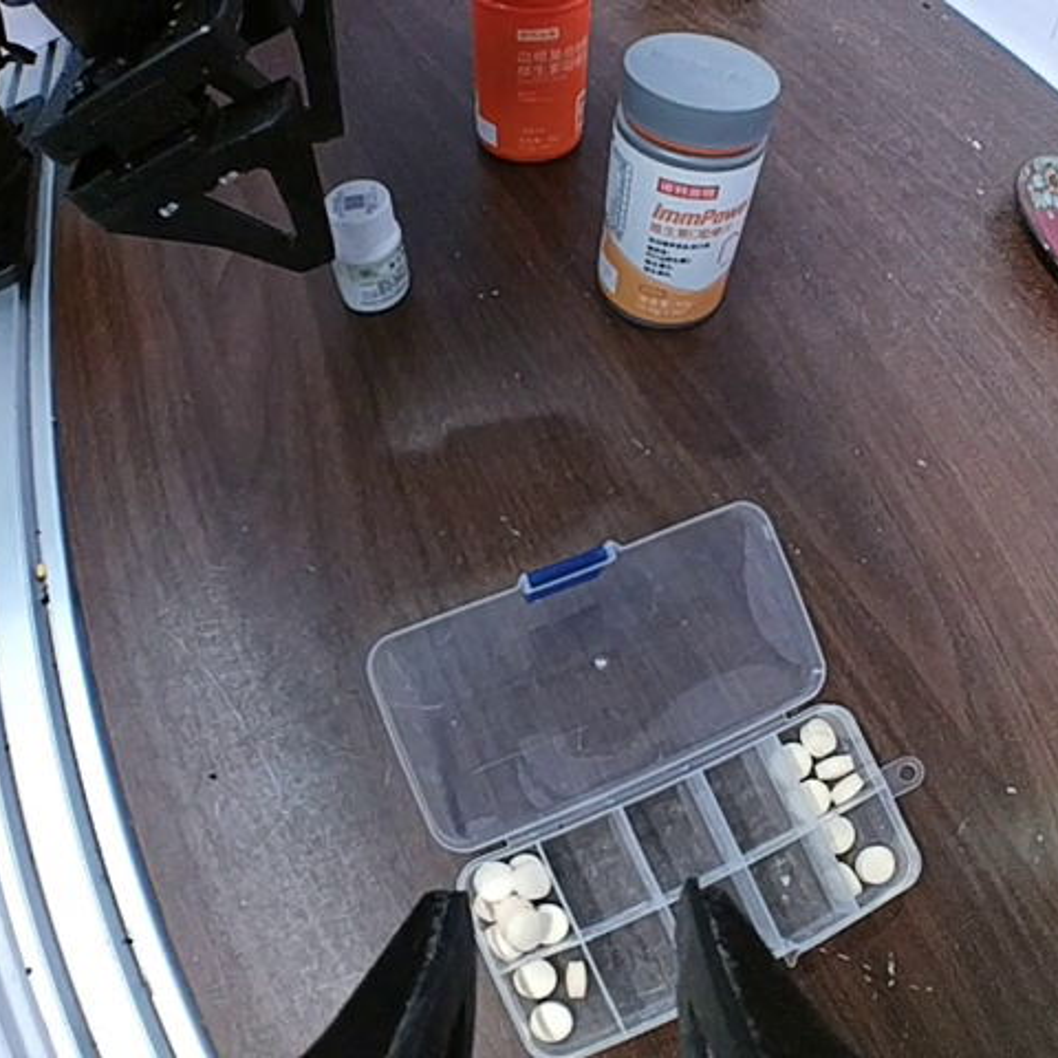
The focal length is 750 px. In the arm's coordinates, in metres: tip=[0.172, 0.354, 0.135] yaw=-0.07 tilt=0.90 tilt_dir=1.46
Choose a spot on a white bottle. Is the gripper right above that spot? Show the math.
White bottle: pixel (369, 254)
Going straight down, the gripper lands at: (556, 904)
Error right in the image ≈ -0.070 m
Error up in the image ≈ 0.217 m
Image right, in the arm's axes = (cos(yaw), sin(yaw)) = (cos(-0.07), sin(-0.07)) = (0.998, -0.070)
Image up, in the arm's axes = (-sin(yaw), cos(yaw)) = (0.070, 0.998)
Move = error right × image right + error up × image up = -0.070 × (0.998, -0.070) + 0.217 × (0.070, 0.998) = (-0.055, 0.221) m
New position = tip + move = (0.172, 0.354) + (-0.055, 0.221) = (0.117, 0.575) m
Length of the move = √((-0.055)² + 0.221²) = 0.228 m
Lined up (within 0.02 m)? 0.228 ≥ 0.02, so no
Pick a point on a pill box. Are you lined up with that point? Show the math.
Pill box: pixel (594, 717)
Going straight down, the gripper lands at: (556, 904)
Error right in the image ≈ 0.012 m
Error up in the image ≈ 0.057 m
Image right, in the arm's axes = (cos(yaw), sin(yaw)) = (cos(-0.07), sin(-0.07)) = (0.998, -0.070)
Image up, in the arm's axes = (-sin(yaw), cos(yaw)) = (0.070, 0.998)
Move = error right × image right + error up × image up = 0.012 × (0.998, -0.070) + 0.057 × (0.070, 0.998) = (0.016, 0.056) m
New position = tip + move = (0.172, 0.354) + (0.016, 0.056) = (0.188, 0.410) m
Length of the move = √(0.016² + 0.056²) = 0.058 m
Lined up (within 0.02 m)? 0.058 ≥ 0.02, so no
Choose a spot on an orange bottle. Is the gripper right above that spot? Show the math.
Orange bottle: pixel (532, 42)
Going straight down, the gripper lands at: (556, 904)
Error right in the image ≈ -0.011 m
Error up in the image ≈ 0.314 m
Image right, in the arm's axes = (cos(yaw), sin(yaw)) = (cos(-0.07), sin(-0.07)) = (0.998, -0.070)
Image up, in the arm's axes = (-sin(yaw), cos(yaw)) = (0.070, 0.998)
Move = error right × image right + error up × image up = -0.011 × (0.998, -0.070) + 0.314 × (0.070, 0.998) = (0.011, 0.314) m
New position = tip + move = (0.172, 0.354) + (0.011, 0.314) = (0.183, 0.668) m
Length of the move = √(0.011² + 0.314²) = 0.314 m
Lined up (within 0.02 m)? 0.314 ≥ 0.02, so no
